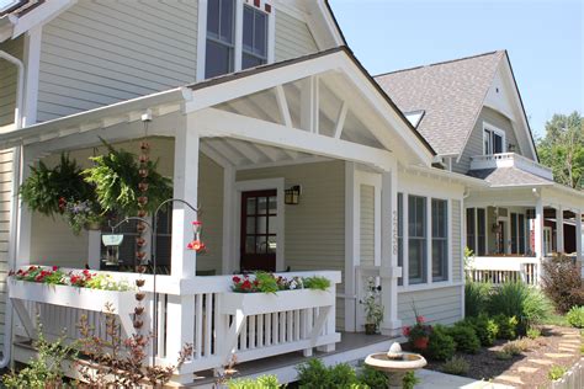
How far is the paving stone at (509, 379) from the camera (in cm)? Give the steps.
Opposite edges: (494, 378), (523, 382)
Actual span ≈ 40.5 cm
Apparent span = √((523 − 494)² + (382 − 378)²) = 29 px
Focal length ≈ 580 px
Distance from the camera = focal length × actual span / apparent span = 580 × 40.5 / 29 = 810.0 cm
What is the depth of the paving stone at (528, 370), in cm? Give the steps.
Opposite edges: (517, 368), (537, 370)
Actual span ≈ 30.2 cm
Apparent span = √((537 − 517)² + (370 − 368)²) = 20 px
Distance from the camera = focal length × actual span / apparent span = 580 × 30.2 / 20 = 875.8 cm
